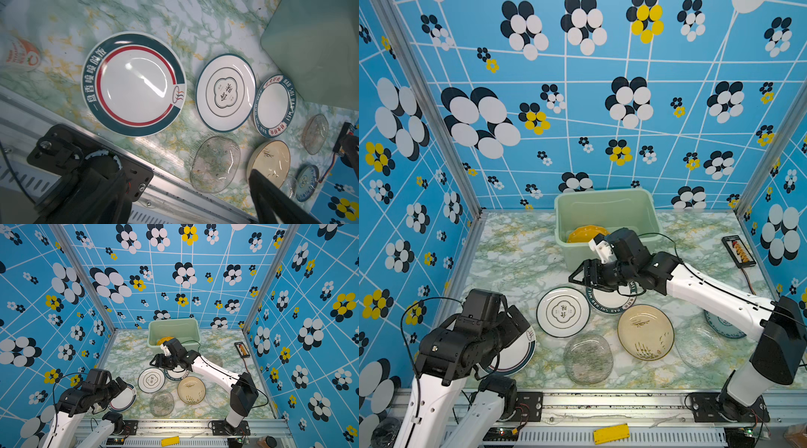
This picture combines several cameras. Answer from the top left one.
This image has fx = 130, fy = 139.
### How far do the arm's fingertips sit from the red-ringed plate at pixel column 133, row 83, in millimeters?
205

